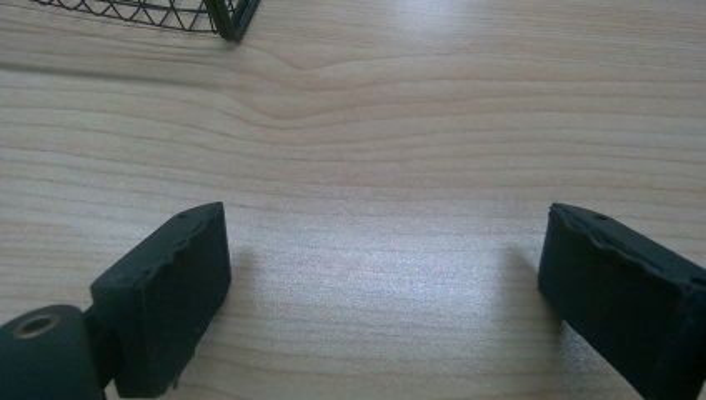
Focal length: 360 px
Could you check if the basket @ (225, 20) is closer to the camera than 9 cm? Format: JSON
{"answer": false}

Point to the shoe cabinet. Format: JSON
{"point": null}

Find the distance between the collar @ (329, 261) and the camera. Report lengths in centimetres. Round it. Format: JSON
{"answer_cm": null}

